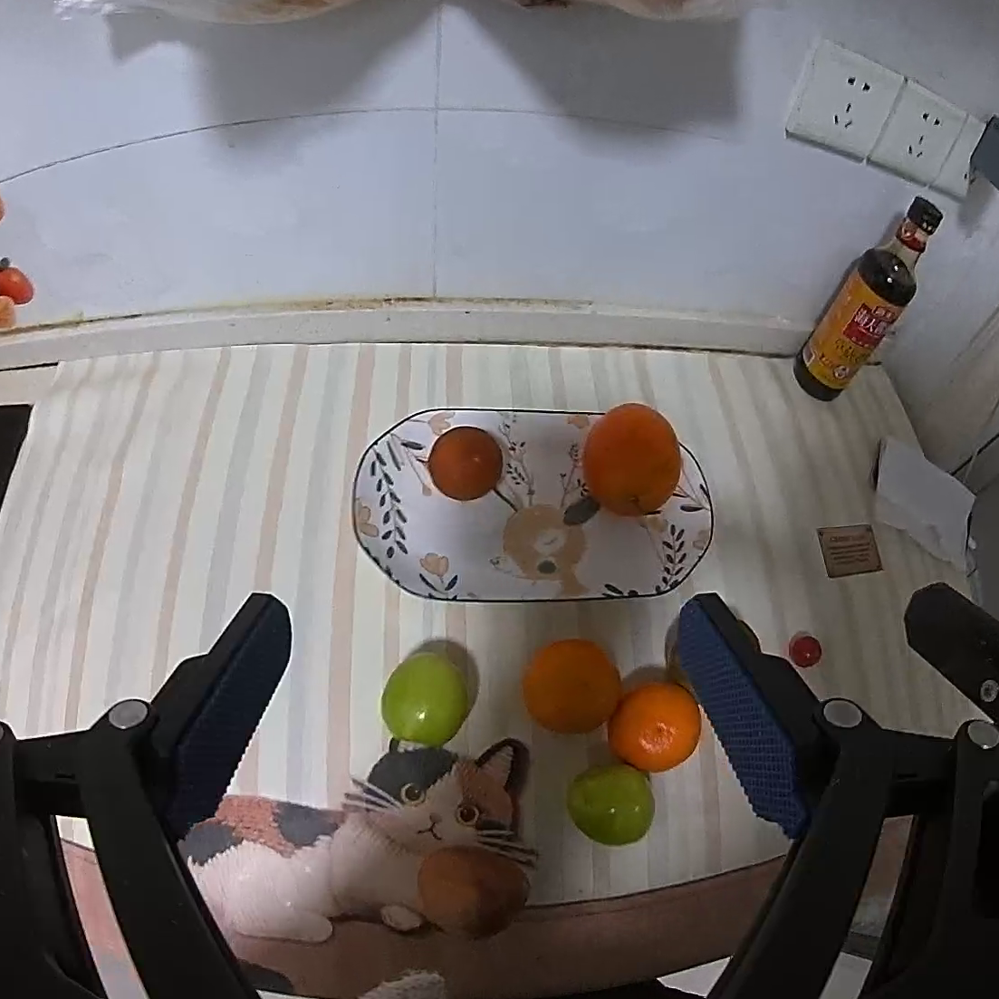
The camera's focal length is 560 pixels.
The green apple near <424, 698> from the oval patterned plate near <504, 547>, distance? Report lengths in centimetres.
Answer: Estimated: 13.4cm.
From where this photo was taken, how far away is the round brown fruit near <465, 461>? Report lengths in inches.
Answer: 15.3in, roughly.
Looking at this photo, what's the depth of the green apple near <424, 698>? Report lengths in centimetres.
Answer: Approximately 31.1cm.
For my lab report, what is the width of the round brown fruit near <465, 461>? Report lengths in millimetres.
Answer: Close to 53mm.
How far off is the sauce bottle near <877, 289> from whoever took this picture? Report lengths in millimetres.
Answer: Depth: 392mm.
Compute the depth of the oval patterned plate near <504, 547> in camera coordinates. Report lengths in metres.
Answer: I'd say 0.407m.
